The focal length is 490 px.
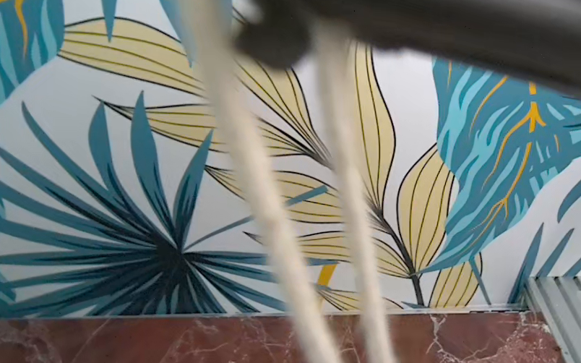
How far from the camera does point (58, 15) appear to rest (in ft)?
1.76

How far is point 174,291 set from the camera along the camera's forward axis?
2.245 ft

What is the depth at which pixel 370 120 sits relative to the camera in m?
0.55

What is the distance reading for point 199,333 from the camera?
601mm

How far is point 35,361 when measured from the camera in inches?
23.12

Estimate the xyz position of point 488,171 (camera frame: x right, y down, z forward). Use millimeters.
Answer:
(244, -13, 559)

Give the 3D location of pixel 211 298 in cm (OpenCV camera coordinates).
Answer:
(-9.4, 14.5, 68.6)

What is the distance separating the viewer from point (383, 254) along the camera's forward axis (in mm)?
632

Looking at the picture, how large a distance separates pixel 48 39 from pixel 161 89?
0.10 m

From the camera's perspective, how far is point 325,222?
61.6cm

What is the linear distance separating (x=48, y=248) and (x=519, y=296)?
60.7cm

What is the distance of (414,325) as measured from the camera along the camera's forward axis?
22.91 inches

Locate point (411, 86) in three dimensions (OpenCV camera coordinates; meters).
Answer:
(0.135, -0.098, 0.523)

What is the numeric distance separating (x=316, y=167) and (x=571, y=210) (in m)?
0.34

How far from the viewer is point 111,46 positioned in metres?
0.54

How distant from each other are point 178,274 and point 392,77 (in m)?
0.36

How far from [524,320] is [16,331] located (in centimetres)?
58.9

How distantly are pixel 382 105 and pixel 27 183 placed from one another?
1.297 feet
